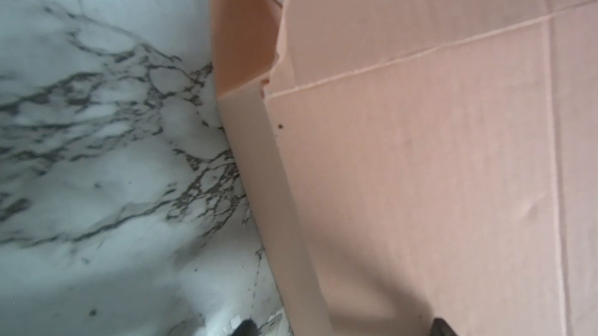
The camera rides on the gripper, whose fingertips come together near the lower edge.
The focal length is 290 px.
State the distance between the gripper fingertips and the cardboard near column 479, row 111. Answer in inches. Roughly is fine.
The cardboard is 3 in away.
